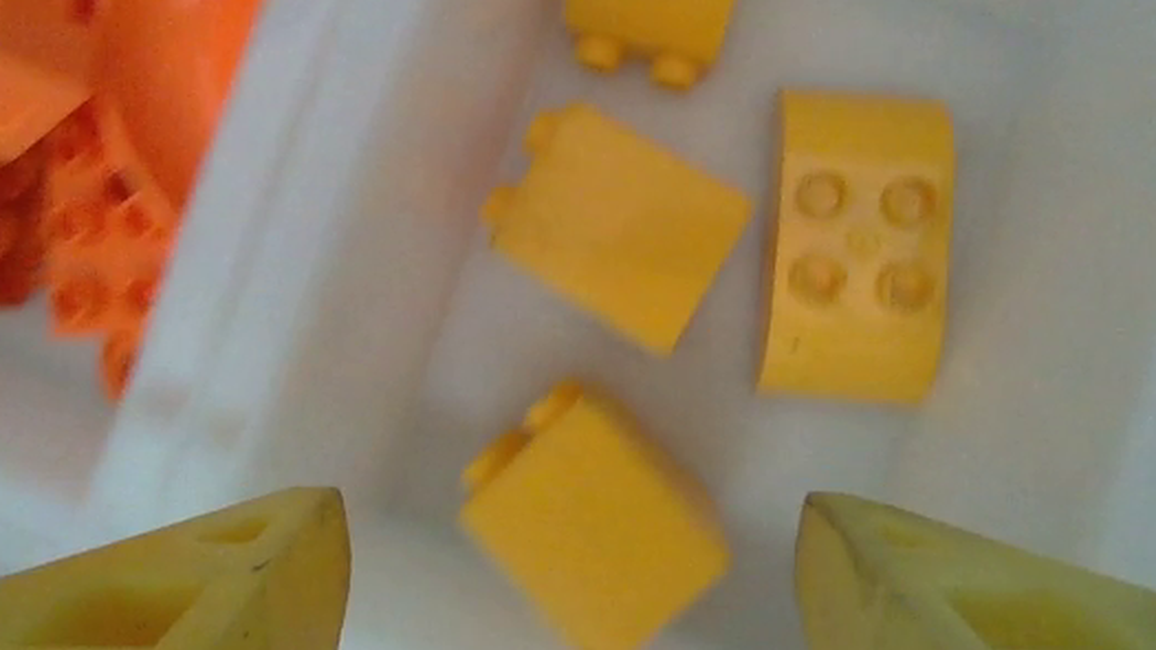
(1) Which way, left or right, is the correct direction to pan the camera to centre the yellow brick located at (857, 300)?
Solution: right
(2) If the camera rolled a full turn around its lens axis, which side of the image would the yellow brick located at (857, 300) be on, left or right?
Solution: right
